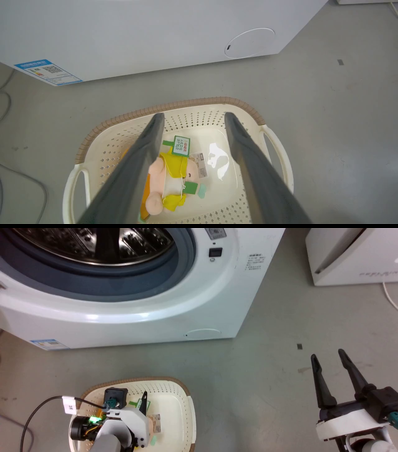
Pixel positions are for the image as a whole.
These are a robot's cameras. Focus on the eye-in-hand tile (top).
Has the plush toy at <169, 173> got more than 120 mm of space between it and the camera? Yes or no? yes
Does pixel <78, 22> lie beyond 100 mm of the camera? Yes or no? yes
Is pixel <216, 177> farther from the camera than pixel <290, 67>, or is it the other way around? pixel <290, 67>
Pixel <78, 22> from the plush toy at <169, 173>, distance? approx. 294 mm
Give me the depth of pixel <314, 93>. approx. 426 mm
What's the depth to pixel <43, 72>? approx. 320 mm
Can you tell how far pixel <301, 180> is from the camera? approx. 360 mm
